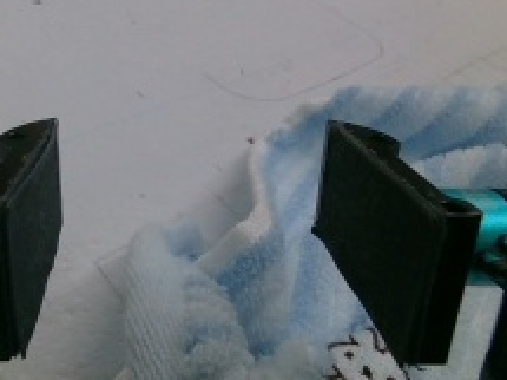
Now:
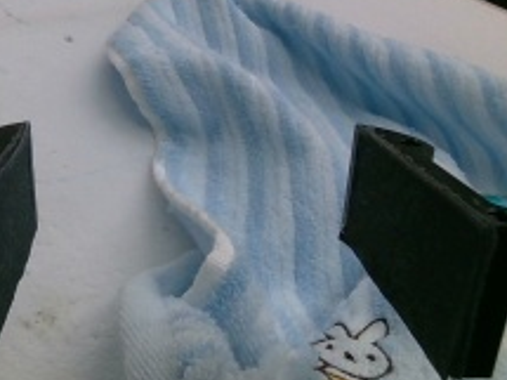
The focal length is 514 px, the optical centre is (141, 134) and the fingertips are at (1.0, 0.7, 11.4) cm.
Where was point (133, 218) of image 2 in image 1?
[109, 187]
